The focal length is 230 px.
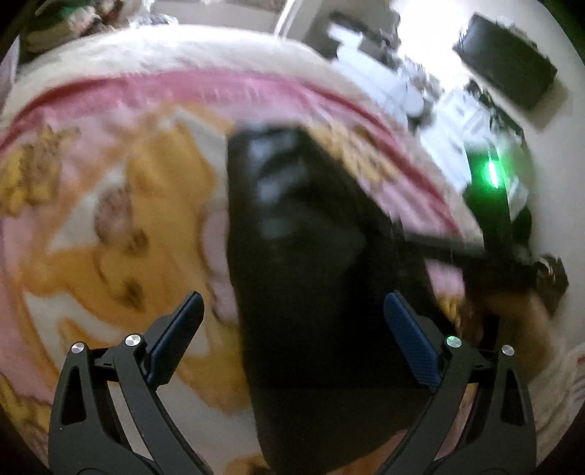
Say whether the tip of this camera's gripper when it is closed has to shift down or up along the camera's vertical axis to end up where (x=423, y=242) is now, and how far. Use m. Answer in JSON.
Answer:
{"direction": "up", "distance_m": 0.028}

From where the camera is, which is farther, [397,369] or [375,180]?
[375,180]

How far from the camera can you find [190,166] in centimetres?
24.9

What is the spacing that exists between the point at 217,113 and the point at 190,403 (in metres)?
0.393

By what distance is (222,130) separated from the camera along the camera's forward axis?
304 millimetres

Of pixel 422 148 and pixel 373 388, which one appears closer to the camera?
pixel 373 388

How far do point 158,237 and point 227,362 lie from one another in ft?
0.426

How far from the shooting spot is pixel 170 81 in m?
0.348

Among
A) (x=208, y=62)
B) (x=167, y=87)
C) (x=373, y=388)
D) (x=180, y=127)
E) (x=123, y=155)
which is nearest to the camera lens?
(x=373, y=388)

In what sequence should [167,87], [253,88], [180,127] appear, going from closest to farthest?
[180,127] < [167,87] < [253,88]

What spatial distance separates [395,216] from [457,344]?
0.962ft

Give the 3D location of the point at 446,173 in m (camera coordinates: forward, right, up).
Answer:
(1.096, 0.936, 0.364)

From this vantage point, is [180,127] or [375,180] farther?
[375,180]

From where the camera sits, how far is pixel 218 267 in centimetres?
19.8

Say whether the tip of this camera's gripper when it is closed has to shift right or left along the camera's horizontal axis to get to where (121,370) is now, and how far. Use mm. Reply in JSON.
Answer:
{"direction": "left", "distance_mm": 52}

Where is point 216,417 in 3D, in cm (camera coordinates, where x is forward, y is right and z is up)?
(12.3, -5.9, -14.2)

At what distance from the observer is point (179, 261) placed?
18.6 cm

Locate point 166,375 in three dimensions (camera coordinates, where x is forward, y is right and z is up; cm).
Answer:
(6.0, -4.5, -5.2)

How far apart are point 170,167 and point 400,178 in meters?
0.389

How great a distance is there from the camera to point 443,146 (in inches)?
42.96

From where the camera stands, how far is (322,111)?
0.451 m

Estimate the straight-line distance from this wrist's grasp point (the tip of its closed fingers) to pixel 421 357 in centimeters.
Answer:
8.3

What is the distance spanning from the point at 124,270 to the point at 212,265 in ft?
0.280

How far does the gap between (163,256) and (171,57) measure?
676 millimetres

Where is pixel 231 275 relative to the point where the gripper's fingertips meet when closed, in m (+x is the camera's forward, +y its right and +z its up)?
(0.059, -0.053, -0.002)

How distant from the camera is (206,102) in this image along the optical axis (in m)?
0.335

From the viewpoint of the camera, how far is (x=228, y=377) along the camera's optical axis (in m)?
0.147
